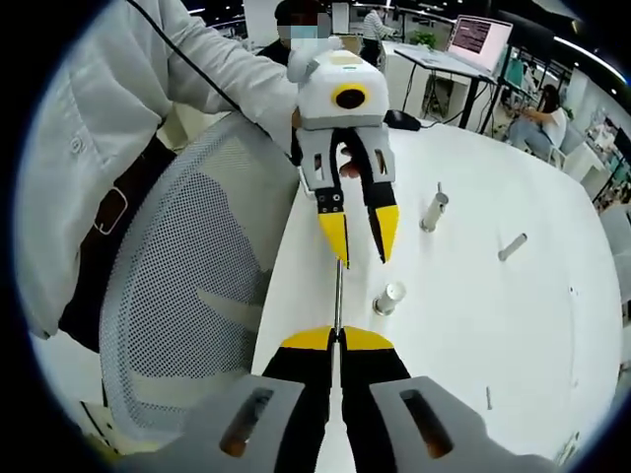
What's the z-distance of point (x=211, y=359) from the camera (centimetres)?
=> 18.7cm
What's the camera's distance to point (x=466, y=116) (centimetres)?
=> 64.4cm
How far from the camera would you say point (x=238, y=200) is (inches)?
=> 10.4in
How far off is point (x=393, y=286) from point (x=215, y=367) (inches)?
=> 8.8in
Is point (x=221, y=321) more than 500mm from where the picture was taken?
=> no
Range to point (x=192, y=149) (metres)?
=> 0.198m
